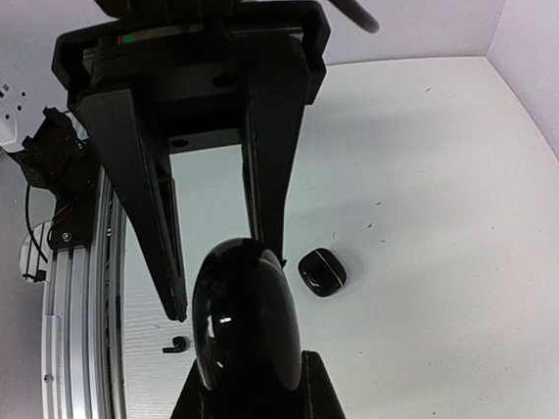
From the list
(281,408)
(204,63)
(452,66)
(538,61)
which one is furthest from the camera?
(452,66)

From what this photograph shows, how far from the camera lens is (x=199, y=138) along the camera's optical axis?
13.8 centimetres

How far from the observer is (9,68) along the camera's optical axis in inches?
16.94

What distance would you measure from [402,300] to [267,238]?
31.4 cm

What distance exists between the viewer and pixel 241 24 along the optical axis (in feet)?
0.35

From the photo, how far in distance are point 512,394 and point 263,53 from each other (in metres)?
0.44

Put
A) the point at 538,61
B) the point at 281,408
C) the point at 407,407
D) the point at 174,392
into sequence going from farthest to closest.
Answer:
the point at 538,61
the point at 174,392
the point at 407,407
the point at 281,408

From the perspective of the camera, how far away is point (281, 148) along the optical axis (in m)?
0.10

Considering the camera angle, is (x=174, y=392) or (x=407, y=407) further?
(x=174, y=392)

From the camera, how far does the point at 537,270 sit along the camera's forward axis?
0.36 metres

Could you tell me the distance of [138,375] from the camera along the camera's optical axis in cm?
33.7

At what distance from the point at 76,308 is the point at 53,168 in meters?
0.18

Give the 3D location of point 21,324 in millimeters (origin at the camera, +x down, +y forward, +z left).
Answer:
(168, 361, 364)

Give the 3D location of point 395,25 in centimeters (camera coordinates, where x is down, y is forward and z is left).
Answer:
(-31.9, 50.7, -20.8)

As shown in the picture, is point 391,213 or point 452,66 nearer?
point 391,213

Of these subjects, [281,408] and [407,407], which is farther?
[407,407]

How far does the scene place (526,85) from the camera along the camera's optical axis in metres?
0.50

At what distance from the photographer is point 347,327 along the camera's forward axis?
356 mm

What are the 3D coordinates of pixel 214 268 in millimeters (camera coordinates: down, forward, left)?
(13, 71, 14)

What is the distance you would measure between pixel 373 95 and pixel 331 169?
0.17 metres

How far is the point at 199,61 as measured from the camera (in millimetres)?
96

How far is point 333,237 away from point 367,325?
11.5cm

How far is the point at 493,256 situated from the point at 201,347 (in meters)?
0.43
